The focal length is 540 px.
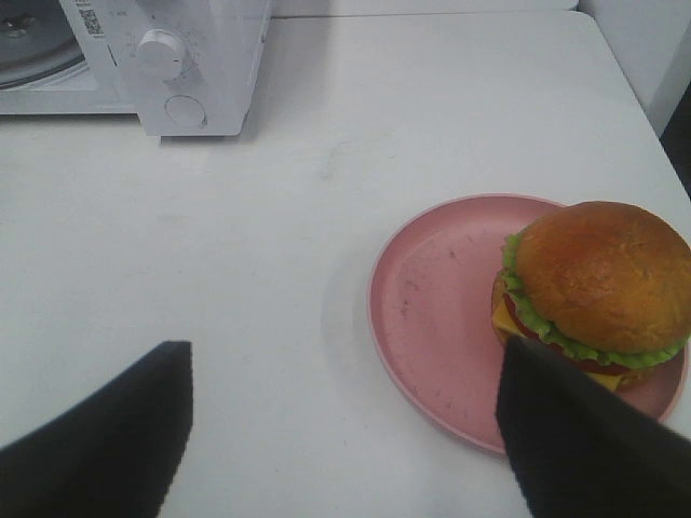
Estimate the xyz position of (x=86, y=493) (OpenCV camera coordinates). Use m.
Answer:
(-0.035, 0.034, 0.073)

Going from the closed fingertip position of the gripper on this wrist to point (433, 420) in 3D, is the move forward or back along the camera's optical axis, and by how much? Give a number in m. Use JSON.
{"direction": "forward", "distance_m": 0.218}

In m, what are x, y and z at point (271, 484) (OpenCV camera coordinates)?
(-0.046, 0.152, 0.334)

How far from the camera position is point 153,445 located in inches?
3.82

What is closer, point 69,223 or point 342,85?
point 69,223

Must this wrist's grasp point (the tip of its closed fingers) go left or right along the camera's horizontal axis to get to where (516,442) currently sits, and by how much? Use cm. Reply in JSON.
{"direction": "right", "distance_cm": 3.5}

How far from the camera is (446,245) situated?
0.434 metres

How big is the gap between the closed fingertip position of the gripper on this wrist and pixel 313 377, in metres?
0.266

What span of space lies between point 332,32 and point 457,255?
37.3cm

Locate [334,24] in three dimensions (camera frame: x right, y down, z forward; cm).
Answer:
(-1.4, -26.8, 68.1)

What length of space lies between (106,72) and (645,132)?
0.506 m

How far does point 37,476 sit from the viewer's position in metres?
0.068

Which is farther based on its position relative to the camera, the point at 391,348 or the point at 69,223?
the point at 69,223

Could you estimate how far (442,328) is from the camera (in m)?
0.392

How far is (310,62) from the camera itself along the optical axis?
62.9 cm

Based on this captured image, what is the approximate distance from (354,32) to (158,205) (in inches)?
13.27

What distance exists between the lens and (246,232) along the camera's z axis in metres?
0.466

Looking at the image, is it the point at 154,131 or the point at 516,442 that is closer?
the point at 516,442

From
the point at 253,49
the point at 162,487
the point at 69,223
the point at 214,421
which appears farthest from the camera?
the point at 253,49

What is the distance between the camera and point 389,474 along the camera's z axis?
33.5cm

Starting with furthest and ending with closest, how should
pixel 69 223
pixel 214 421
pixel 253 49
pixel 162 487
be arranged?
pixel 253 49, pixel 69 223, pixel 214 421, pixel 162 487

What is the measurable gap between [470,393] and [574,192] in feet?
0.735

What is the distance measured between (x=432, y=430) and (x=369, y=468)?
0.155ft

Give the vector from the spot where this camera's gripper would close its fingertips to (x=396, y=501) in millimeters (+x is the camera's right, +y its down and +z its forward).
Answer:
(30, 127, 205)

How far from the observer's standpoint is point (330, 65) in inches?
24.57

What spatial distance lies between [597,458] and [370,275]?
1.032ft

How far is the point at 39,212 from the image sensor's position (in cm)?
49.0
